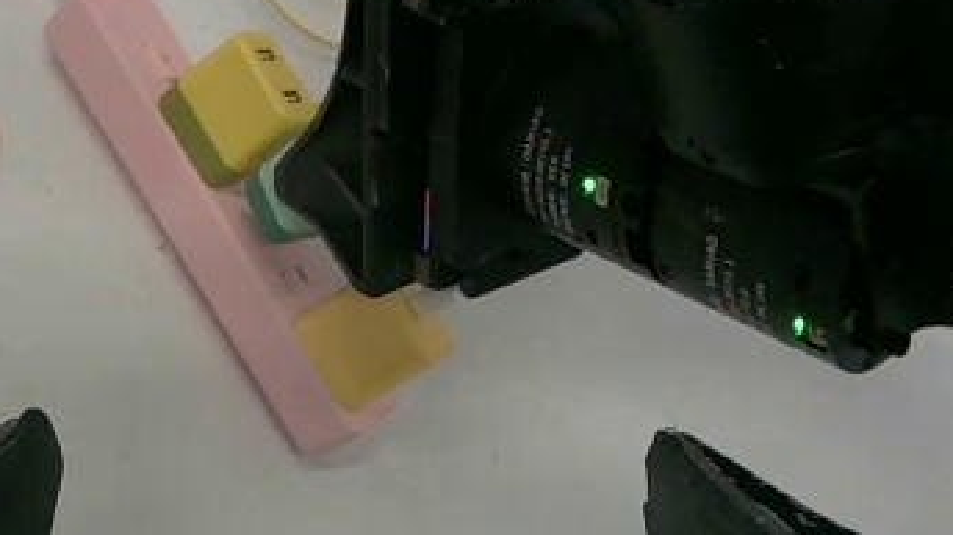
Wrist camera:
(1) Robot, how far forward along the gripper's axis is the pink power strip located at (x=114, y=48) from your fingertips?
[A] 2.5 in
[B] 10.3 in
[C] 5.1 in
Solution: [B] 10.3 in
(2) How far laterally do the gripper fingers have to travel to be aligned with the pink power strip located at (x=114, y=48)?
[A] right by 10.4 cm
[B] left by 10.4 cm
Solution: [B] left by 10.4 cm
